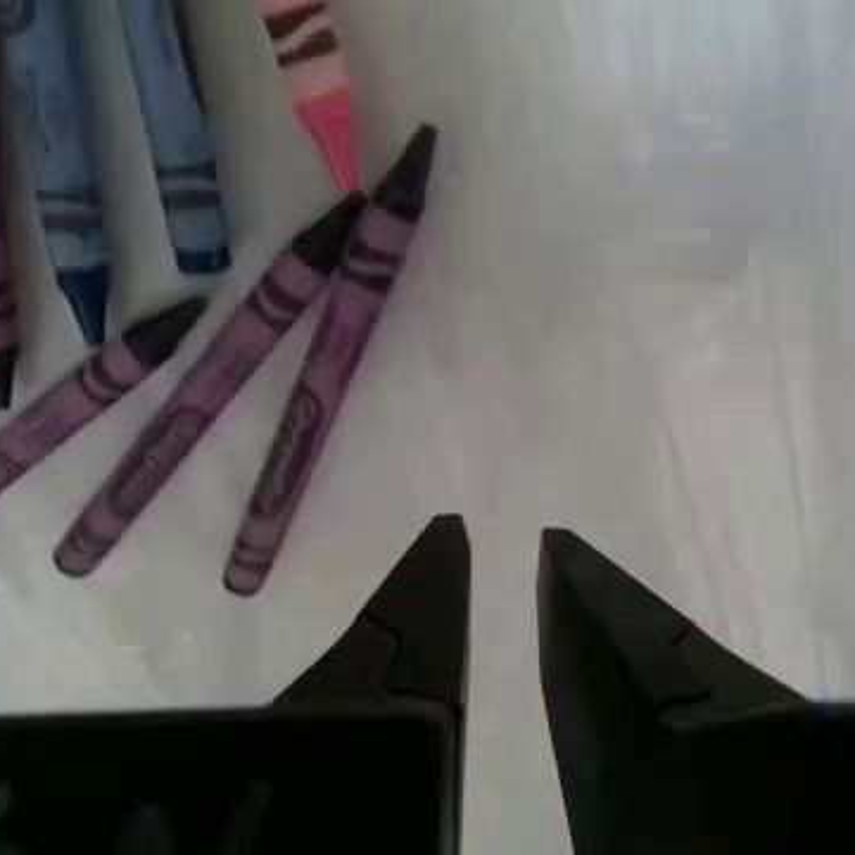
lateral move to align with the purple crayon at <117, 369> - left by 64 mm
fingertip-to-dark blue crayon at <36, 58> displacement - left by 65 mm, up by 67 mm, forward by 21 mm
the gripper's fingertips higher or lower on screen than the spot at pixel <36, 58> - lower
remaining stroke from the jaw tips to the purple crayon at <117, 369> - 30 mm
